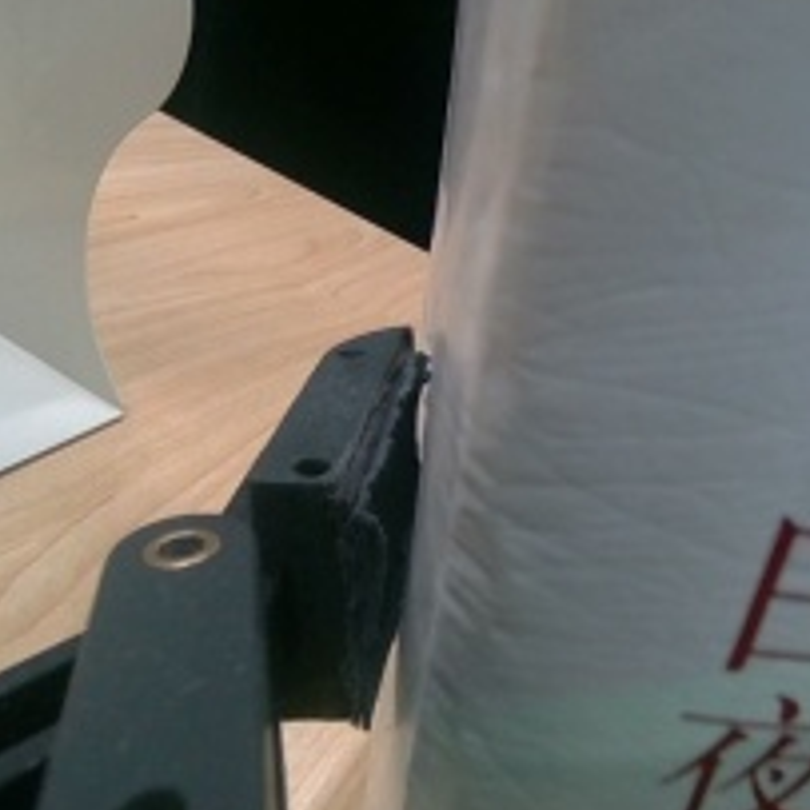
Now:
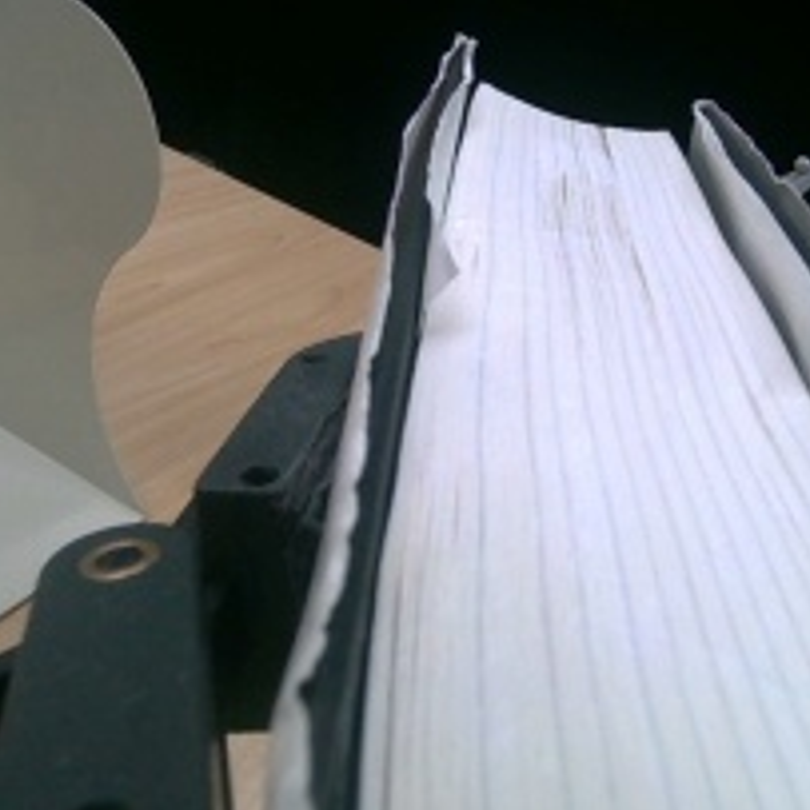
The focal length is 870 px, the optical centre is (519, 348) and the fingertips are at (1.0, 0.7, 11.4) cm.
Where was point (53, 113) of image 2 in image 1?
out of view
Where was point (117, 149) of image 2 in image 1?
[143, 12]
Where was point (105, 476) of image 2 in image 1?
[86, 373]
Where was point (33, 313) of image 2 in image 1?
[26, 192]
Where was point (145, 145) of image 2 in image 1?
[175, 7]
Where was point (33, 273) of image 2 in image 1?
[32, 148]
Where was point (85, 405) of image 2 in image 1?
[72, 300]
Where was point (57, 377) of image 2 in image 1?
[45, 262]
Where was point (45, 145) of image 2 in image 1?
[64, 7]
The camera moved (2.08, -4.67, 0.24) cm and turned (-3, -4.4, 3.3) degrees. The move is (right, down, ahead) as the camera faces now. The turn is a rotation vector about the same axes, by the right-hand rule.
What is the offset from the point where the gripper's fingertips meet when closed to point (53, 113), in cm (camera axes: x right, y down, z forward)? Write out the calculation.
Same point in image 1: out of view, so can't triangulate
Depth by eye ≈ 25.4 cm
Right of the camera = (x - centre x) × depth / focal length = (53 - 519) × 25.4 / 870 = -13.6 cm
Down from the camera = (y - centre y) × depth / focal length = (113 - 348) × 25.4 / 870 = -6.9 cm
Offset = (right, down, depth) - fingertips = (-13.6, -6.9, 25.4) - (1.0, 0.7, 11.4) = (-14.6, -7.6, 14.0) cm
Between the fingers? no
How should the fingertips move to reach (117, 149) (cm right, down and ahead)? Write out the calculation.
Same point in image 1: (143, 12)
Lens distortion: small
Without the rotation = (143, 12) rotated by (3, 4.4, -3.3) degrees = (193, -10)
Shift in y = -10 - 149 = -159 px
Pixels from centre = -10 - 348 = -358 px
Depth = (focal length × move down - pixels from centre × move ahead) / shift = (870 × (-4.67) - (-358) × 0.24) / (-159) = (-4062.9 - (-85.92)) / (-159) = -3976.98 / (-159) = 25.0 cm
Right of the camera = (x - centre x) × depth / focal length = (117 - 519) × 25.0 / 870 = -11.6 cm
Down from the camera = (y - centre y) × depth / focal length = (149 - 348) × 25.0 / 870 = -5.7 cm
Offset = (right, down, depth) - fingertips = (-11.6, -5.7, 25.0) - (1.0, 0.7, 11.4) = (-12.6, -6.4, 13.6) cm
Between the fingers? no
